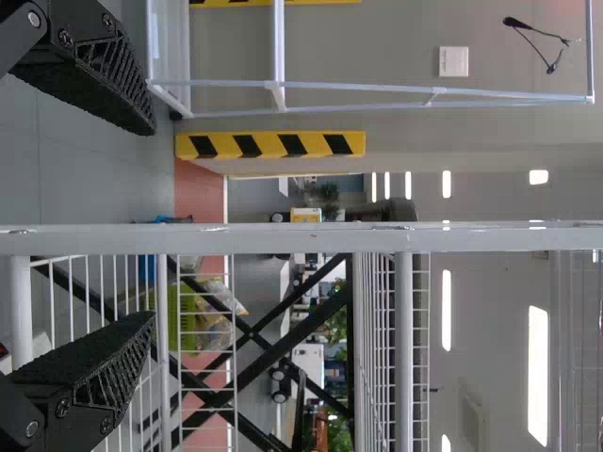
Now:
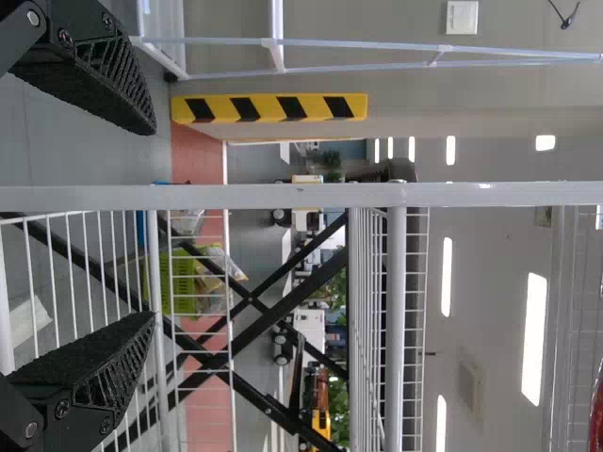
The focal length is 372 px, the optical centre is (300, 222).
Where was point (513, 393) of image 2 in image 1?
[519, 431]
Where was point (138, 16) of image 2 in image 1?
[149, 61]
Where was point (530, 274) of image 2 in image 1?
[531, 307]
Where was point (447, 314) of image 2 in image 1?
[448, 349]
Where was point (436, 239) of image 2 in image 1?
[436, 275]
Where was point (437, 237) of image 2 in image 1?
[437, 272]
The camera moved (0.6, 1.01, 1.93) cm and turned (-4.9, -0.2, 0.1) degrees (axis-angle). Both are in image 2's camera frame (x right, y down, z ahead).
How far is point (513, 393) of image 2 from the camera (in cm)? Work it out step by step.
Match in image 1: (519, 431)
Lens distortion: small
Corrected for the turn = (519, 431) rotated by (4.9, 0.2, -0.1) degrees = (512, 391)
Parallax in y = 391 − 393 = -2 px, too small to triangulate
Estimated depth ≈ 338.4 cm
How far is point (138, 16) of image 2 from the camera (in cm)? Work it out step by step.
Match in image 1: (149, 61)
Lens distortion: small
Corrected for the turn = (149, 61) rotated by (4.9, 0.2, -0.1) degrees = (144, 22)
Parallax in x = 144 − 138 = 6 px, too small to triangulate
Estimated depth ≈ 126.4 cm
